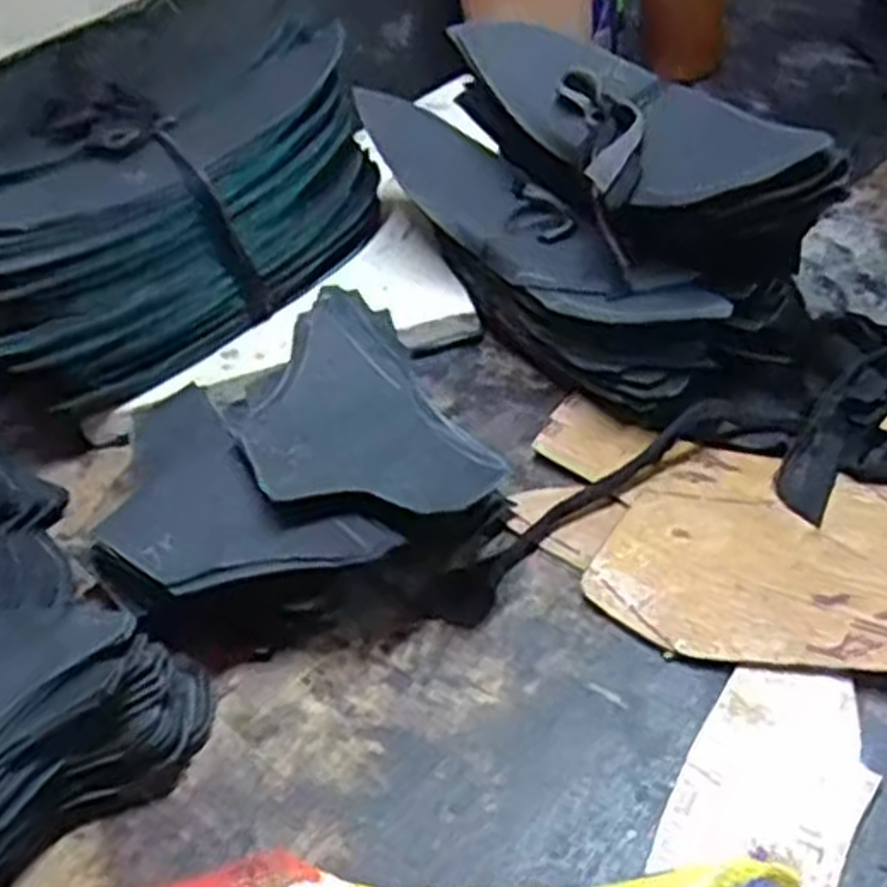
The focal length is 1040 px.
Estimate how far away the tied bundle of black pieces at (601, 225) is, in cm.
56.4
